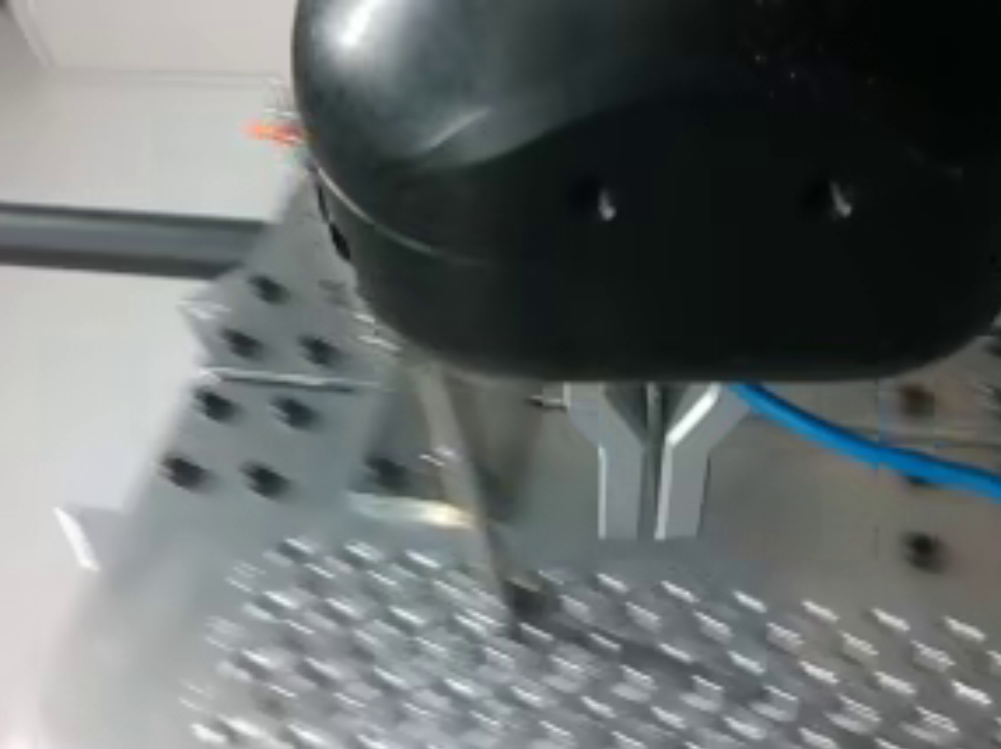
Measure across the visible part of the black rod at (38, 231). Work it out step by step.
Physical size ≈ 2.6 cm
Edge pixels: (36, 264), (40, 209)
Apparent size = √((40 − 36)² + (264 − 209)²) = 55 px
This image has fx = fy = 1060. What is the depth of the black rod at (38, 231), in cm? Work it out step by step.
Distance from the camera = focal length × physical size ÷ apparent size = 1060 × 2.6 ÷ 55 = 50.1 cm
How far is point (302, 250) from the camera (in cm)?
43.2
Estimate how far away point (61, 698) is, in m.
0.312
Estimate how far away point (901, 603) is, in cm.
31.0
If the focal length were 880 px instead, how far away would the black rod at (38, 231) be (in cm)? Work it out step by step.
Distance from the camera = focal length × physical size ÷ apparent size = 880 × 2.6 ÷ 55 = 41.6 cm
